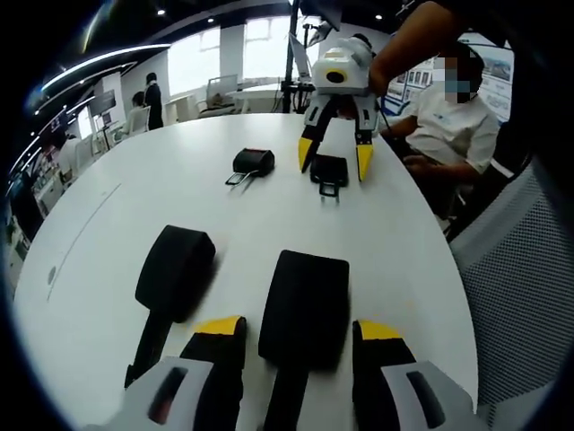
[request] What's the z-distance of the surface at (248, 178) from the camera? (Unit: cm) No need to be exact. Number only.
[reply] 26
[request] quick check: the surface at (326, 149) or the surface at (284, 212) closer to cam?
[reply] surface at (284, 212)
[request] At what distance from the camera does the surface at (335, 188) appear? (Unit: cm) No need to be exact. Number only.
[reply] 24
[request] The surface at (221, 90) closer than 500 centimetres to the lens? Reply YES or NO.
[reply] YES.
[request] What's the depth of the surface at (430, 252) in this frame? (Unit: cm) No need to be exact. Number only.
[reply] 17
